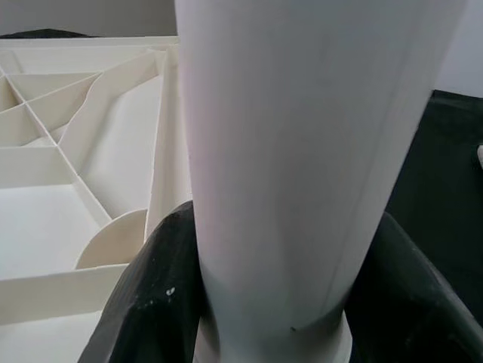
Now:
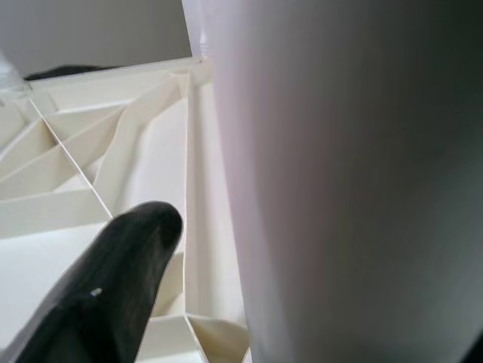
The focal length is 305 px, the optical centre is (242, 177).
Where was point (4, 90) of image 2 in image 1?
out of view
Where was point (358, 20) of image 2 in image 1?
out of view
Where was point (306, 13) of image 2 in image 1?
out of view
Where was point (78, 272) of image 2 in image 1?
on the gripper
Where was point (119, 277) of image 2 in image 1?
on the gripper
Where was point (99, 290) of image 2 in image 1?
on the gripper
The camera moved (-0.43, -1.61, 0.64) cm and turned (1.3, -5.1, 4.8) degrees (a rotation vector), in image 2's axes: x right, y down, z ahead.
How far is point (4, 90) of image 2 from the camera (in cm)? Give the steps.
In image 1: out of view, so can't triangulate
Depth: about 45.0 cm
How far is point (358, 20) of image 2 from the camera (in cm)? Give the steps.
In image 1: out of view, so can't triangulate
Depth: about 9.7 cm
